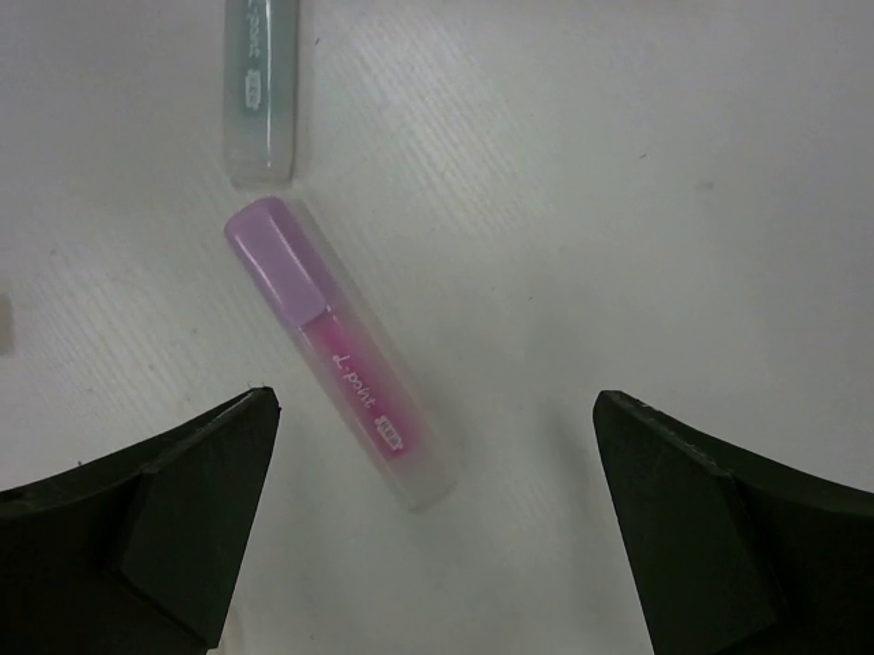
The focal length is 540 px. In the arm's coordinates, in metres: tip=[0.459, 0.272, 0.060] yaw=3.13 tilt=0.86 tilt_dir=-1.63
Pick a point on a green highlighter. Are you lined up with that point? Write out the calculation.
Green highlighter: at (260, 26)
Spot straight below the gripper: (427, 382)
Offset right in the image ~ -0.060 m
Offset up in the image ~ 0.130 m
Image right, in the arm's axes = (cos(yaw), sin(yaw)) = (cos(3.13), sin(3.13)) = (-1.000, 0.012)
Image up, in the arm's axes = (-sin(yaw), cos(yaw)) = (-0.012, -1.000)
Move = offset right * image right + offset up * image up = -0.060 * (-1.000, 0.012) + 0.130 * (-0.012, -1.000) = (0.058, -0.131) m
New position = tip + move = (0.459, 0.272) + (0.058, -0.131) = (0.517, 0.141) m
Length of the move = sqrt(0.058**2 + (-0.131)**2) = 0.143 m
Lined up (within 0.02 m)? 0.143 >= 0.02, so no
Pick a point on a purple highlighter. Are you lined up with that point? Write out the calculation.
Purple highlighter: at (268, 239)
Spot straight below the gripper: (427, 382)
Offset right in the image ~ -0.058 m
Offset up in the image ~ 0.053 m
Image right, in the arm's axes = (cos(yaw), sin(yaw)) = (cos(3.13), sin(3.13)) = (-1.000, 0.012)
Image up, in the arm's axes = (-sin(yaw), cos(yaw)) = (-0.012, -1.000)
Move = offset right * image right + offset up * image up = -0.058 * (-1.000, 0.012) + 0.053 * (-0.012, -1.000) = (0.057, -0.054) m
New position = tip + move = (0.459, 0.272) + (0.057, -0.054) = (0.516, 0.218) m
Length of the move = sqrt(0.057**2 + (-0.054)**2) = 0.079 m
Lined up (within 0.02 m)? 0.079 >= 0.02, so no
